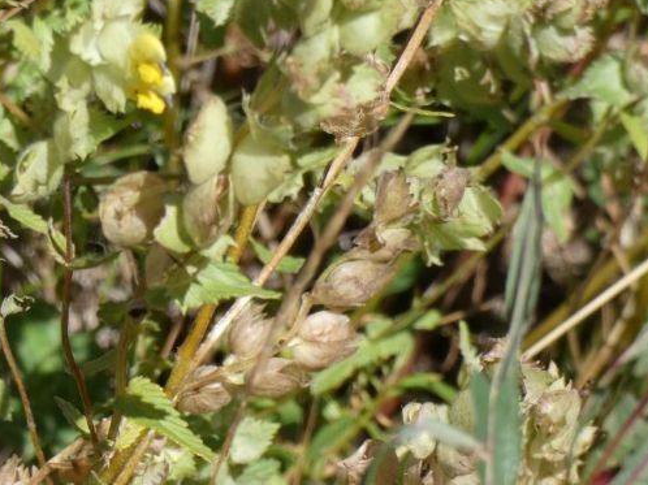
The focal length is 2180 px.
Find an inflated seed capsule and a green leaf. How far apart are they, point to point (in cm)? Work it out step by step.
Inflated seed capsule: pixel (208, 142), depth: about 36.4 cm
Green leaf: pixel (158, 416), depth: about 39.3 cm
Gap across the image: about 5.0 cm
Depth gap = 39.3 - 36.4 = 2.9 cm
Straight-line distance = sqrt(gap across the image^2 + depth gap^2) = sqrt(5.0^2 + 2.9^2) = 5.8 cm
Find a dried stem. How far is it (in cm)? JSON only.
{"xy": [67, 315], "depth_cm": 41.0}
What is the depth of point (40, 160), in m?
0.45
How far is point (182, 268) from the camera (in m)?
0.38
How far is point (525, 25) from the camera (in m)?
0.49
